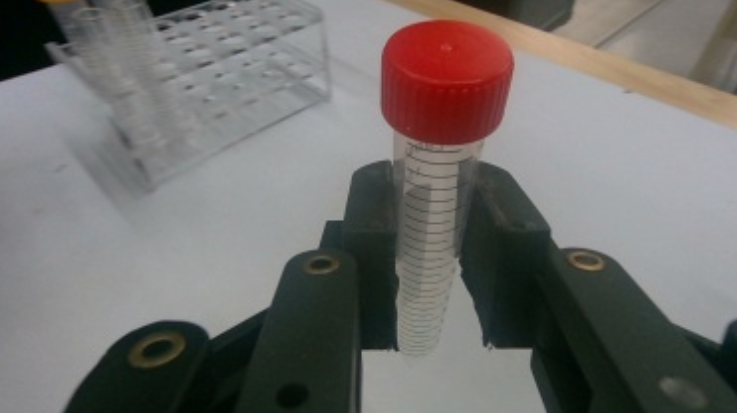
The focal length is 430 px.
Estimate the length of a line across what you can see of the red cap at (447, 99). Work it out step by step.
Real span ~ 1.8 cm
Endpoints: (447, 20), (447, 143)
Apparent span = 143 - 20 = 123 px
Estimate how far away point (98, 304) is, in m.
0.221
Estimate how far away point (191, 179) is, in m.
0.286
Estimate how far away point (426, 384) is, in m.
0.195
